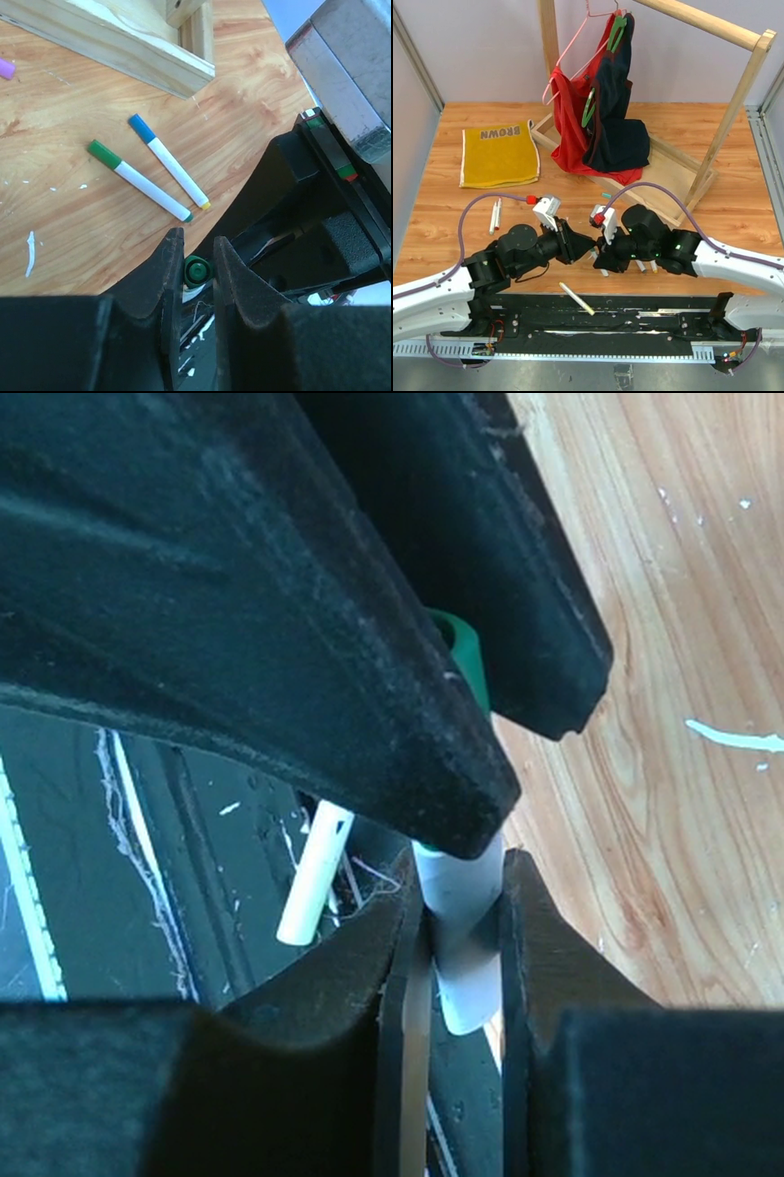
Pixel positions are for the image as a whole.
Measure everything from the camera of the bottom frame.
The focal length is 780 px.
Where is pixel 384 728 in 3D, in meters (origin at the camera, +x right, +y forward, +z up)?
(0.000, 0.065, 0.005)

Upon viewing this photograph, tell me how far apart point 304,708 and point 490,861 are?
50 mm

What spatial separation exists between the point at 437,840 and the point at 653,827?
0.173 m

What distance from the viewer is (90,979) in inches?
12.18

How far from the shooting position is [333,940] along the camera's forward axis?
0.323ft

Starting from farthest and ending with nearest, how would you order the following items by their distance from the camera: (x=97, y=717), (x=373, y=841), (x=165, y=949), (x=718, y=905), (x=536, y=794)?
(x=165, y=949)
(x=373, y=841)
(x=536, y=794)
(x=718, y=905)
(x=97, y=717)

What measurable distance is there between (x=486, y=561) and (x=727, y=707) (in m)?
0.180

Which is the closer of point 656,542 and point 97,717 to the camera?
point 97,717

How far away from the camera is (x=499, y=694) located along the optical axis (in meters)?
0.083

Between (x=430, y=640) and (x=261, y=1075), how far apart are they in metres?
0.034

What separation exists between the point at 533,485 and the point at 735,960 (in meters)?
0.196

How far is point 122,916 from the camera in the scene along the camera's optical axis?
30.4 cm

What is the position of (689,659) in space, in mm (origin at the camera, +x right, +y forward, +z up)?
(93, 229, 39)

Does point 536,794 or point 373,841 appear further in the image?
point 373,841

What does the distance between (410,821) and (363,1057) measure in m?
0.022

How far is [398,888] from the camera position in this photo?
121mm

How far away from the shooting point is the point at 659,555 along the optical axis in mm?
234

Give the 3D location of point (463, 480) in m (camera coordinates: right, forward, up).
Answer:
(0.006, 0.066, 0.026)

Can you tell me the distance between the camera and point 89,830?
0.312 metres

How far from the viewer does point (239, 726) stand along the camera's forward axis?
2.98 inches

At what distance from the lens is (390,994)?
0.271 feet

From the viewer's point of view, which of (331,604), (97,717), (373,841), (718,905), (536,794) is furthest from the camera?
(373,841)

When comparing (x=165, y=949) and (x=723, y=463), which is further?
(x=165, y=949)
